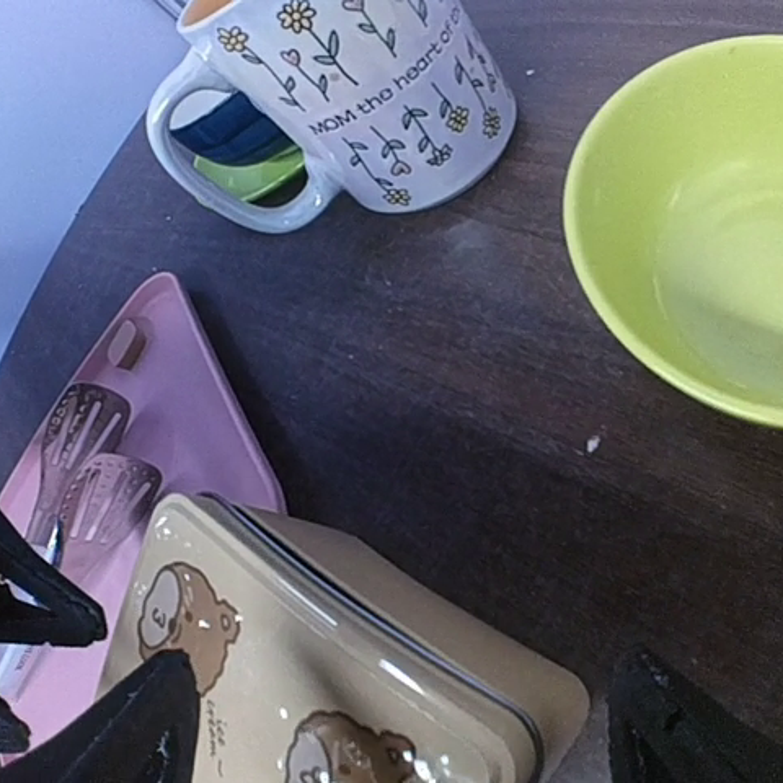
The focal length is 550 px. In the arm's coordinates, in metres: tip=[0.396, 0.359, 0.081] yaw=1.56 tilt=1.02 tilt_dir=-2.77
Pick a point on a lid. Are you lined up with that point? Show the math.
Lid: pixel (315, 689)
Going straight down, the gripper lands at: (404, 684)
Offset right in the image ~ -0.021 m
Offset up in the image ~ -0.001 m
Image right, in the arm's axes = (cos(yaw), sin(yaw)) = (cos(1.56), sin(1.56)) = (0.011, 1.000)
Image up, in the arm's axes = (-sin(yaw), cos(yaw)) = (-1.000, 0.011)
Move = offset right * image right + offset up * image up = -0.021 * (0.011, 1.000) + (-0.001) * (-1.000, 0.011) = (0.001, -0.021) m
Goal = tip + move = (0.396, 0.359) + (0.001, -0.021) = (0.397, 0.338) m
Length of the move = sqrt(0.001**2 + (-0.021)**2) = 0.021 m
Lined up (within 0.02 m)? 0.021 >= 0.02, so no
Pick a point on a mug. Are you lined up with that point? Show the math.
Mug: pixel (389, 90)
Going straight down, the gripper lands at: (404, 684)
Offset right in the image ~ 0.004 m
Offset up in the image ~ 0.170 m
Image right, in the arm's axes = (cos(yaw), sin(yaw)) = (cos(1.56), sin(1.56)) = (0.011, 1.000)
Image up, in the arm's axes = (-sin(yaw), cos(yaw)) = (-1.000, 0.011)
Move = offset right * image right + offset up * image up = 0.004 * (0.011, 1.000) + 0.170 * (-1.000, 0.011) = (-0.170, 0.006) m
Goal = tip + move = (0.396, 0.359) + (-0.170, 0.006) = (0.226, 0.365) m
Length of the move = sqrt((-0.170)**2 + 0.006**2) = 0.170 m
Lined up (within 0.02 m)? 0.170 >= 0.02, so no
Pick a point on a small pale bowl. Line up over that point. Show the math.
Small pale bowl: pixel (736, 183)
Going straight down, the gripper lands at: (404, 684)
Offset right in the image ~ 0.097 m
Offset up in the image ~ 0.125 m
Image right, in the arm's axes = (cos(yaw), sin(yaw)) = (cos(1.56), sin(1.56)) = (0.011, 1.000)
Image up, in the arm's axes = (-sin(yaw), cos(yaw)) = (-1.000, 0.011)
Move = offset right * image right + offset up * image up = 0.097 * (0.011, 1.000) + 0.125 * (-1.000, 0.011) = (-0.124, 0.098) m
Goal = tip + move = (0.396, 0.359) + (-0.124, 0.098) = (0.272, 0.457) m
Length of the move = sqrt((-0.124)**2 + 0.098**2) = 0.158 m
Lined up before moving (within 0.02 m)? 0.158 >= 0.02, so no
